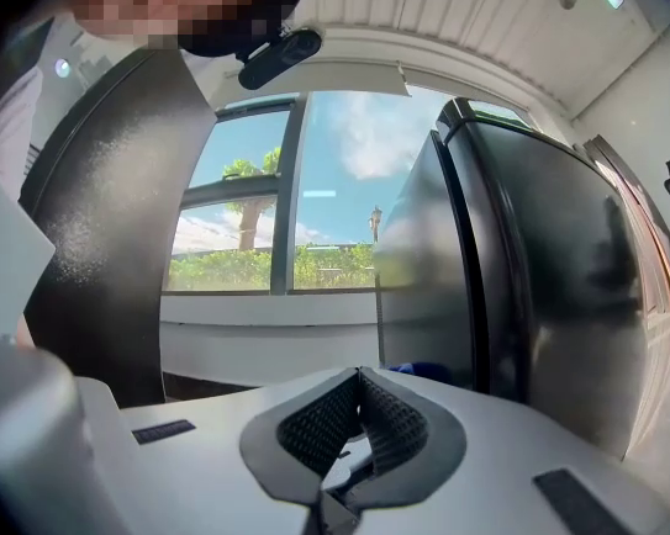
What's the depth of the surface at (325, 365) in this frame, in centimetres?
Its depth is about 54 centimetres.
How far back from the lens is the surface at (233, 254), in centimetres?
It's 100 centimetres away.
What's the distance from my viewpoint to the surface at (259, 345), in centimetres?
Its depth is about 56 centimetres.
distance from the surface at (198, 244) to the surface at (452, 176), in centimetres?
About 130 centimetres apart.
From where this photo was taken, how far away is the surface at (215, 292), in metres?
The camera is 0.88 metres from the surface at (215, 292).
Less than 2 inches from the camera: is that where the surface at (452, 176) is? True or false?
false
